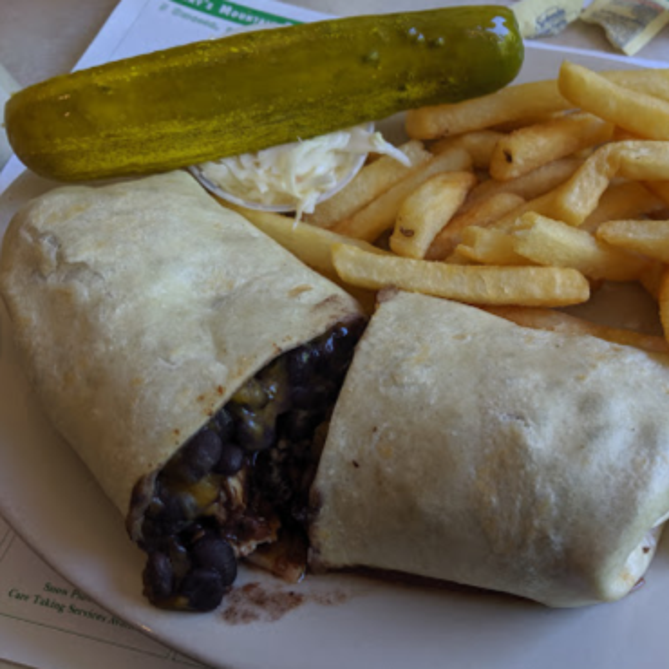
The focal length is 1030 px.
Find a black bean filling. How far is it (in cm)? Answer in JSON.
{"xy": [248, 461], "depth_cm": 25.8}
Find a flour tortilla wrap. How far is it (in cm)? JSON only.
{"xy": [505, 456], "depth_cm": 24.3}
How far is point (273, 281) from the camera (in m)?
0.27
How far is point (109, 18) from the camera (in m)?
0.43
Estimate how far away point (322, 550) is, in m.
0.26
